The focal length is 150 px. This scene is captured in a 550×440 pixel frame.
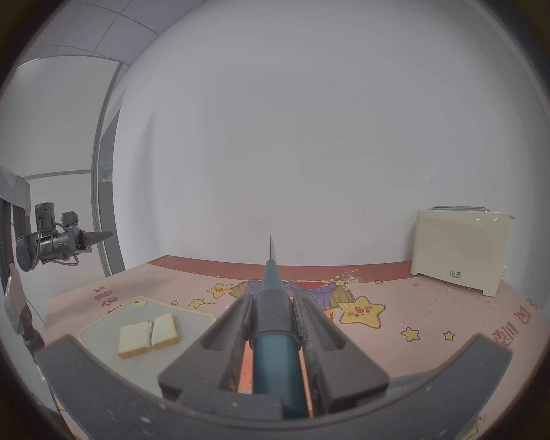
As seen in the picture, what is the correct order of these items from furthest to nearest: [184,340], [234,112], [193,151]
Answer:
[193,151] > [234,112] > [184,340]

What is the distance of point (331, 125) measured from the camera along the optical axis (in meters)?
0.37

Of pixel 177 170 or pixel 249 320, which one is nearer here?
pixel 249 320

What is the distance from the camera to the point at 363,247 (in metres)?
0.39

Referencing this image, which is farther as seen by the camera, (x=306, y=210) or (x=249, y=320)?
(x=306, y=210)

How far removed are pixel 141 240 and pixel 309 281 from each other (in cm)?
100.7

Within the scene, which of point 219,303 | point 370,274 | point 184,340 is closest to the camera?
point 184,340

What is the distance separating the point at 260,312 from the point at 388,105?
1.905 ft

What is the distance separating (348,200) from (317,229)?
4.71 inches

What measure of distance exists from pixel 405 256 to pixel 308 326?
0.48 m

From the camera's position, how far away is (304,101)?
385 mm

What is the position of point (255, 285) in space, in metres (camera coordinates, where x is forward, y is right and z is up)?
(0.359, -0.047, -0.169)

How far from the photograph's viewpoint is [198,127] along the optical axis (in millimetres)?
513

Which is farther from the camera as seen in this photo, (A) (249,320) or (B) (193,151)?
(B) (193,151)

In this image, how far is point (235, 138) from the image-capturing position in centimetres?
46.8

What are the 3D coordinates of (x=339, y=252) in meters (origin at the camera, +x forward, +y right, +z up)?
(0.409, 0.193, -0.096)

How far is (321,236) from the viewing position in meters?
0.42

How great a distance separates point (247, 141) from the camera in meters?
0.46

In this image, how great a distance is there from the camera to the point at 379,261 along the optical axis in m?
0.37

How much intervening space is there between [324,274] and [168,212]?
2.297ft

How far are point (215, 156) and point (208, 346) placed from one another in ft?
1.85

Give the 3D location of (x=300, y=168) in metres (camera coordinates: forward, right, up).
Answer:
(0.417, 0.076, 0.148)

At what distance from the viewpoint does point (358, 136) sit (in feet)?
1.16
